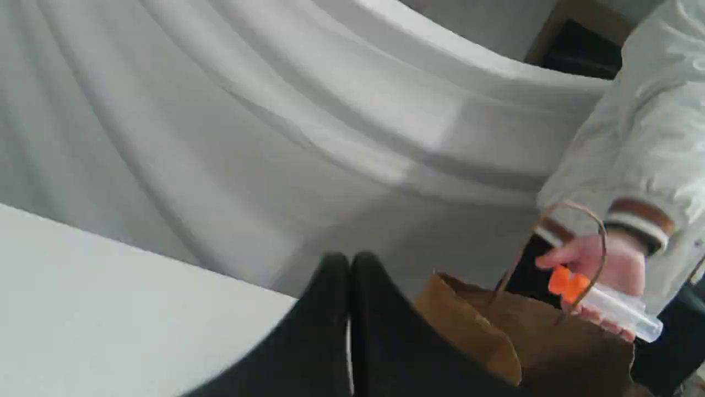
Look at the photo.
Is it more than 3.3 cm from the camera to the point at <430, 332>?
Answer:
Yes
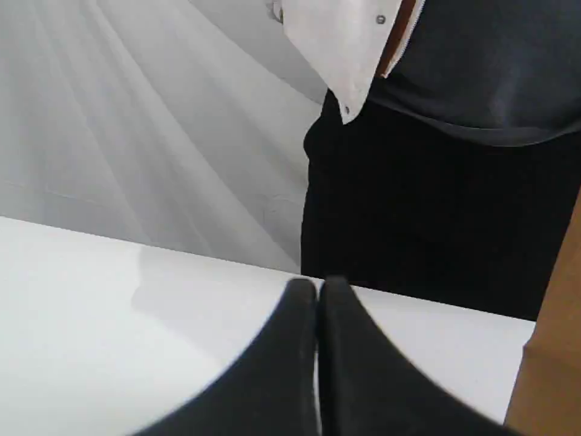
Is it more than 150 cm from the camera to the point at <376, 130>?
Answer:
No
